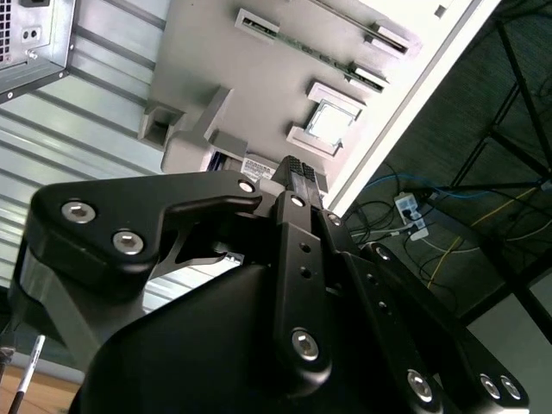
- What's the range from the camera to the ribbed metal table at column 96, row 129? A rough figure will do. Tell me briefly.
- The ribbed metal table at column 96, row 129 sits about 369 millimetres away.
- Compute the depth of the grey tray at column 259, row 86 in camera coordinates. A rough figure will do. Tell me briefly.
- Maybe 330 millimetres.
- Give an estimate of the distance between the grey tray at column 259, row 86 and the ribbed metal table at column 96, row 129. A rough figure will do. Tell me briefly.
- That's roughly 187 millimetres.
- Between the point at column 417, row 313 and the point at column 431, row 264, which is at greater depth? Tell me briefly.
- The point at column 431, row 264, I'd say.
